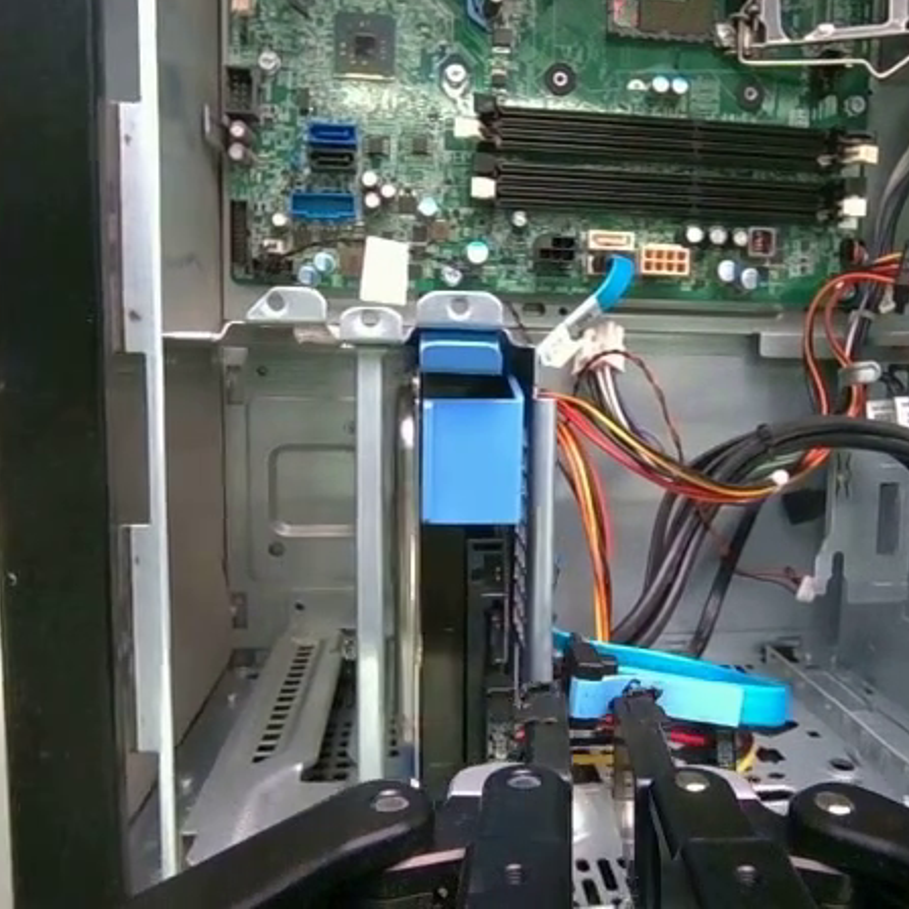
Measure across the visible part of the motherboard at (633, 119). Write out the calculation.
Real size ≈ 24.8 cm
Edges: (222, 119), (865, 119)
Size in the image = 865 - 222 = 643 px
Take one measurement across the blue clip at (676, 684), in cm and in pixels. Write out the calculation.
Real size ≈ 4.8 cm
Edges: (572, 679), (787, 691)
Size in the image = sqrt((787 - 572)^2 + (691 - 679)^2) = 215 px
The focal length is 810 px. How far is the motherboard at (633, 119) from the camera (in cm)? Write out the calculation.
Distance = focal length * real size / size in the image = 810 * 24.8 / 643 = 31.2 cm
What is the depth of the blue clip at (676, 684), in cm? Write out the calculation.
Distance = focal length * real size / size in the image = 810 * 4.8 / 215 = 18.1 cm
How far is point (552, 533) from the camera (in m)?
0.184
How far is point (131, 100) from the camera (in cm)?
14.4
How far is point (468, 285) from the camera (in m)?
0.307
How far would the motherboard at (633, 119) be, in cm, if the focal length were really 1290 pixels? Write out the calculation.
Distance = focal length * real size / size in the image = 1290 * 24.8 / 643 = 49.8 cm
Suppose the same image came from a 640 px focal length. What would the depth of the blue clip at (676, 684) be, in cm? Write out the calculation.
Distance = focal length * real size / size in the image = 640 * 4.8 / 215 = 14.3 cm
